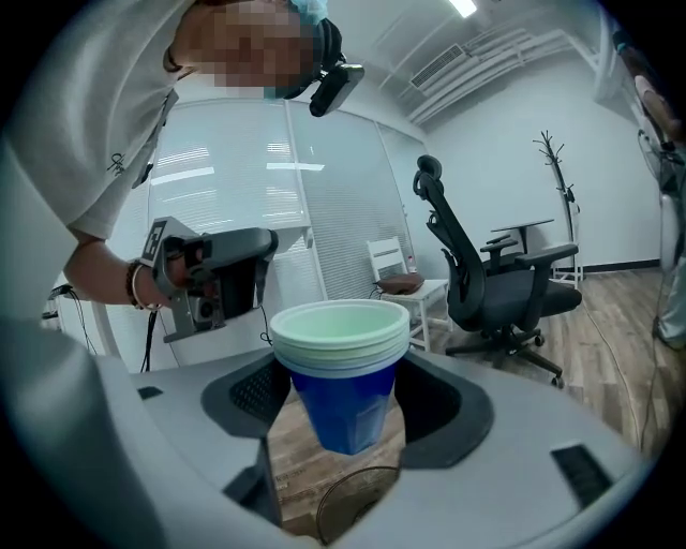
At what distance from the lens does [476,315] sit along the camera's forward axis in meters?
0.488

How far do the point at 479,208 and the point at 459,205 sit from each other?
313 millimetres

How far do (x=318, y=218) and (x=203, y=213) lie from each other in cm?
79.1

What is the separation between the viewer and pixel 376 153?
1.551m

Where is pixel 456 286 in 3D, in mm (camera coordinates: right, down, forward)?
(498, 90, 642)

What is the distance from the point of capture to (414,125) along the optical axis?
6.823 ft

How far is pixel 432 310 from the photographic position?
5.331 feet

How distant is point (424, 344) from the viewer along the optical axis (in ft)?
3.139

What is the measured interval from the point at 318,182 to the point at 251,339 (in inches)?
48.15

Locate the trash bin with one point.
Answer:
[325, 505]

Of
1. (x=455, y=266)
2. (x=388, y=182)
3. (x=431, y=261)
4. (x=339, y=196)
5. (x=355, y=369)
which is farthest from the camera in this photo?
(x=431, y=261)

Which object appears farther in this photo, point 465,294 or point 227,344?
point 227,344

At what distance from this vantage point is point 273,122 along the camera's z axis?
104.0 cm

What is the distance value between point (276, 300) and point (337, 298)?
1.444 feet

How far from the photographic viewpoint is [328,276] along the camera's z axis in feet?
3.857

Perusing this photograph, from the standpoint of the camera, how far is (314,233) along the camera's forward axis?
114.7 cm

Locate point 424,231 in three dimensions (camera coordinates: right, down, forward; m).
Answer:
(0.965, -0.432, 1.820)

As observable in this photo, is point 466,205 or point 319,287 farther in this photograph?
point 466,205
